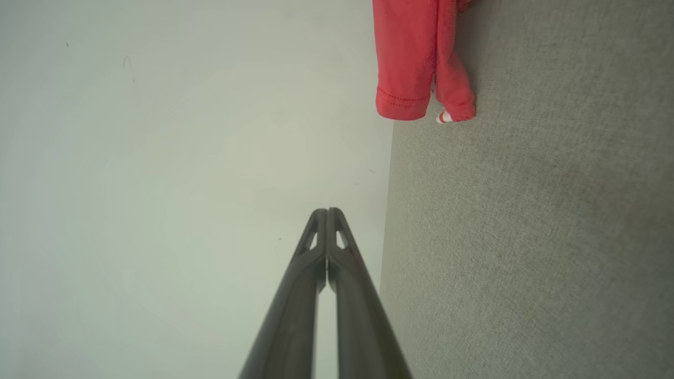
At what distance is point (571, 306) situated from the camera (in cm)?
14.0

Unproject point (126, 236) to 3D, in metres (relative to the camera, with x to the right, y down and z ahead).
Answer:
(-0.500, 0.065, 0.606)

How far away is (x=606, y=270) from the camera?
122 millimetres

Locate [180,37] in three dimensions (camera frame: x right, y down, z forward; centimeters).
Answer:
(-30.6, -34.0, 49.8)

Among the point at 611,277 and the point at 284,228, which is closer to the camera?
the point at 611,277

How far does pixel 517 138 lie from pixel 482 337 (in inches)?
6.30

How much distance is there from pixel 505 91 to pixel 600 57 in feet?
0.219

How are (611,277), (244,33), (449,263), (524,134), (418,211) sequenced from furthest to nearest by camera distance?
(244,33), (418,211), (449,263), (524,134), (611,277)

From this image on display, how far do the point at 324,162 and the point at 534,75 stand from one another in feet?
1.543

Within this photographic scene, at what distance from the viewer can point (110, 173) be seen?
0.547m

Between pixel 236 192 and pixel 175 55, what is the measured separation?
30.1cm

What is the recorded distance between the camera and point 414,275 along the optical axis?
1.187ft

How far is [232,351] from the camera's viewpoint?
2.489 ft

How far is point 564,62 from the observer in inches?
5.55

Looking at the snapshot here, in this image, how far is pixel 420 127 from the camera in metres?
0.343

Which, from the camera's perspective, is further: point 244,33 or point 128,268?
point 128,268

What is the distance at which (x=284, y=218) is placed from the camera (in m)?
0.645

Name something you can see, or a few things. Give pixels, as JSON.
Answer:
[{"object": "red garment", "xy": [415, 57]}]
